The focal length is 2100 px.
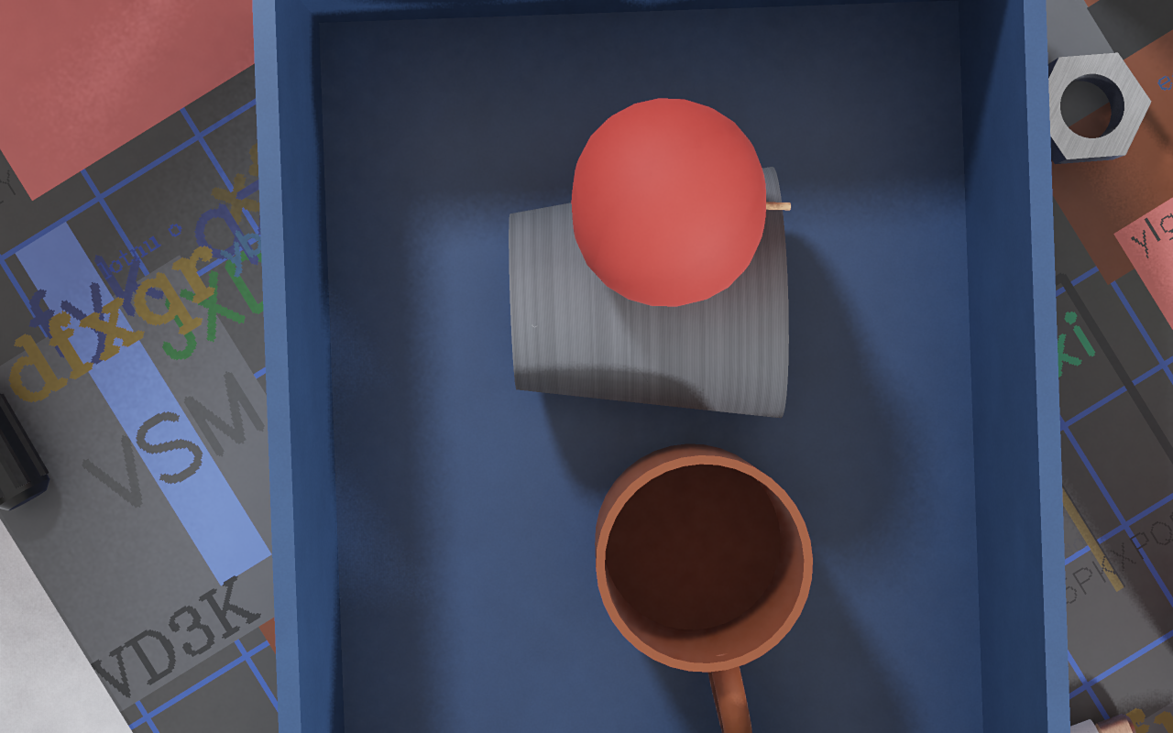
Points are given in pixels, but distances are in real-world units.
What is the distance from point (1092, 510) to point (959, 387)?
71 millimetres

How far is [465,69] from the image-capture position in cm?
80.6

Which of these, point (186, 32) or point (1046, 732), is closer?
point (1046, 732)

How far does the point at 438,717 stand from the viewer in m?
0.808

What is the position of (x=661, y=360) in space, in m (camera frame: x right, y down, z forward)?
(0.026, -0.002, 0.730)

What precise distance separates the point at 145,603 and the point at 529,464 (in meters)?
0.158

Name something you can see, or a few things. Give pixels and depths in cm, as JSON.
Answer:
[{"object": "mug", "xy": [703, 565], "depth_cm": 80.3}]

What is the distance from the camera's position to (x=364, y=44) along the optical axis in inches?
31.74

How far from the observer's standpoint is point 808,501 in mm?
807

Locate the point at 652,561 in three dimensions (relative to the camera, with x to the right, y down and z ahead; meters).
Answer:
(0.025, 0.074, 0.803)

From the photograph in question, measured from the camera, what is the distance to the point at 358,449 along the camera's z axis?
0.807 meters

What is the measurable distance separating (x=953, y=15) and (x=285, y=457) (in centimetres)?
31.3

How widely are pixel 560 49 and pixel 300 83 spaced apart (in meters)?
0.112

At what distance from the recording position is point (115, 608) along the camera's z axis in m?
0.811

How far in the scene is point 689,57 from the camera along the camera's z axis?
0.806 meters

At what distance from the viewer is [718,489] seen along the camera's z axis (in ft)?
2.635

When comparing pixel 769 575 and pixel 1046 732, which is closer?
pixel 1046 732
